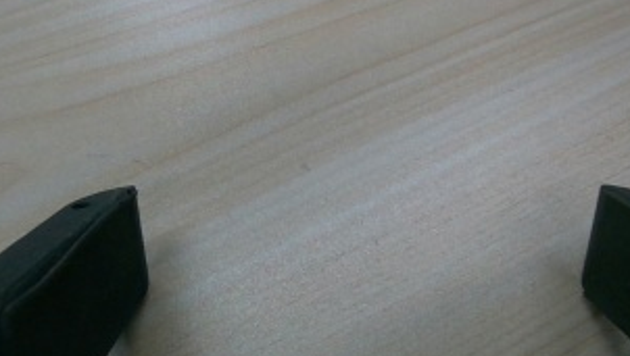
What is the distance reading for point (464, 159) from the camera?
0.12m

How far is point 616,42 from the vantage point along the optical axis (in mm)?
133

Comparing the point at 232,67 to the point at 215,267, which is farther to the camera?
the point at 232,67

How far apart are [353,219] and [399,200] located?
0.041 ft

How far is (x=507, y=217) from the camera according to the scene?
4.30 inches

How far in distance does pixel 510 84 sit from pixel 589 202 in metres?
0.04

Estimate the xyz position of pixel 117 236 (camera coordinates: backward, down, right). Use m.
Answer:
(-0.078, 0.010, -0.033)

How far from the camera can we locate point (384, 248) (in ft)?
0.35

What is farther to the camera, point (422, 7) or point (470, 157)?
point (422, 7)

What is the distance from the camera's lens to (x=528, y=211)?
11.0 centimetres

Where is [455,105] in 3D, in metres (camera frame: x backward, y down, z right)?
(-0.124, -0.020, 0.039)

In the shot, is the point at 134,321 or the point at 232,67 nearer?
the point at 134,321

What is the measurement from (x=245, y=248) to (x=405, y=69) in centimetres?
6.8

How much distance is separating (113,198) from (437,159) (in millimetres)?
77

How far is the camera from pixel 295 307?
0.10 meters

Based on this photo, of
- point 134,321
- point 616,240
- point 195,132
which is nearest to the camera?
point 616,240

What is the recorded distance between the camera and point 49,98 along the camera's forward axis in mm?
126

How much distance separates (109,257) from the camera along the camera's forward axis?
7.5 centimetres

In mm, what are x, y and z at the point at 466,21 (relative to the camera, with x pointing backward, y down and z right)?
(-137, -48, 47)

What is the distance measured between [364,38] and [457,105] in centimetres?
3.5

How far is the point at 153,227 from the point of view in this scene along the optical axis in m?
0.11

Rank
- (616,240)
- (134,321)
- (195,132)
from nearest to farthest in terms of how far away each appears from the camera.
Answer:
(616,240) → (134,321) → (195,132)
